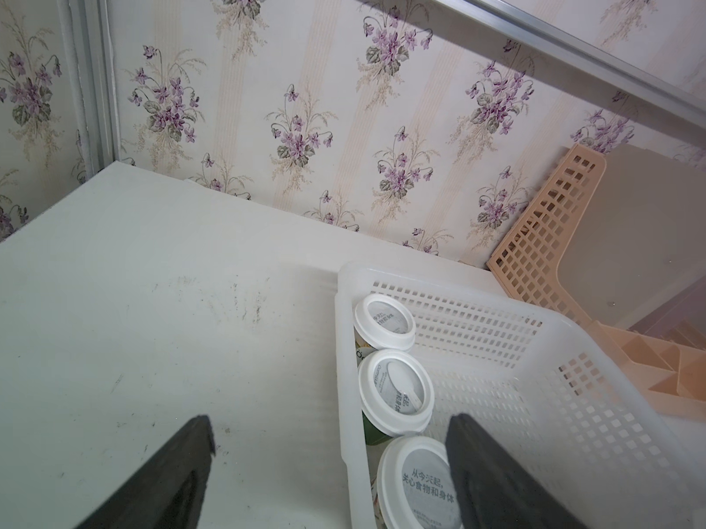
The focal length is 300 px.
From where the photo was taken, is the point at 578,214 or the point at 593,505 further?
the point at 578,214

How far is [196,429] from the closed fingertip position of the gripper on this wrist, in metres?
0.041

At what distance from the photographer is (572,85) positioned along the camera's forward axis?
546mm

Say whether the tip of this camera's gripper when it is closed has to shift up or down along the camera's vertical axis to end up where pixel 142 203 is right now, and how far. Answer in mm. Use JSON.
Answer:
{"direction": "up", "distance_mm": 139}

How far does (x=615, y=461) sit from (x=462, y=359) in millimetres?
170

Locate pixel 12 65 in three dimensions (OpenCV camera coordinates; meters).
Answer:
(-0.404, -0.222, 0.319)

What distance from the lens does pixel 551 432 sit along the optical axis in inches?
15.58

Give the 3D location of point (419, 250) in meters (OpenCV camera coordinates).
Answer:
(0.149, -0.031, 0.689)

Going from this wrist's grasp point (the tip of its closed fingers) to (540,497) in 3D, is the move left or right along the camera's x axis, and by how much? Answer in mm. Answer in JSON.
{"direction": "right", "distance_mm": 45}

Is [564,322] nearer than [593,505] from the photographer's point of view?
No

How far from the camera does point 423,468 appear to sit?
23.1 centimetres

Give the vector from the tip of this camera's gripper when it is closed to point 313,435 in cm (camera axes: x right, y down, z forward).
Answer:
(-3.2, 10.4, 18.9)

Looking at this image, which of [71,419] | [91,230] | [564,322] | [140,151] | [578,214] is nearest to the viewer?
[71,419]

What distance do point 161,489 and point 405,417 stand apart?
0.693 ft

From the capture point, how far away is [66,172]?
1.425 ft

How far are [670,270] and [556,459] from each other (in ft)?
1.008

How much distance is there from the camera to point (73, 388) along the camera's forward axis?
23.9 cm

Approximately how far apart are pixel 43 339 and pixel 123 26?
1.406 ft

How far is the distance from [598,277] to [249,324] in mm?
569

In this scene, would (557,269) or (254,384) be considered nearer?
(254,384)

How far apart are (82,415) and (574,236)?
2.445 ft

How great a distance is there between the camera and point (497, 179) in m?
0.625

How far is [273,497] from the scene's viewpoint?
0.236 m

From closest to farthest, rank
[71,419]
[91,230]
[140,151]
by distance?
1. [71,419]
2. [91,230]
3. [140,151]

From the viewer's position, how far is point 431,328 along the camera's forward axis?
1.275ft

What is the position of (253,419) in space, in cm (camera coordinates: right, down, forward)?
(-9.5, 13.6, 27.4)

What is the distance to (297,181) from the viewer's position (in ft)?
1.855
